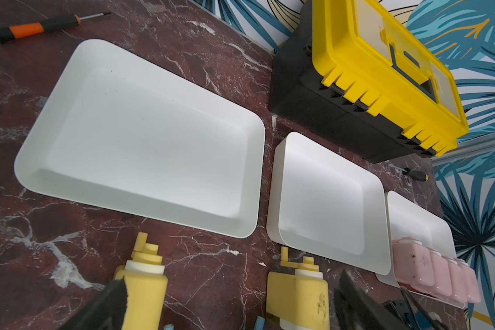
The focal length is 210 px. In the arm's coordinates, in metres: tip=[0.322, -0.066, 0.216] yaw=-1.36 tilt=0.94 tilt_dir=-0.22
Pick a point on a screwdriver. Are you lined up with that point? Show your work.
Screwdriver: pixel (4, 34)
Where the gripper would land, going straight down: (163, 268)
Error right in the picture: about -0.188 m
Error up in the picture: about 0.235 m
Picture right, in the arm's axes = (cos(yaw), sin(yaw)) = (cos(-1.36), sin(-1.36)) = (0.209, -0.978)
Picture up, in the arm's axes = (-sin(yaw), cos(yaw)) = (0.978, 0.209)
Move = error right * picture right + error up * picture up = -0.188 * (0.209, -0.978) + 0.235 * (0.978, 0.209) = (0.191, 0.233) m
Goal = tip + move = (0.322, -0.066) + (0.191, 0.233) = (0.513, 0.167) m
Distance to move = sqrt(0.191^2 + 0.233^2) = 0.301 m
Lined up (within 0.02 m)? 0.301 >= 0.02, so no
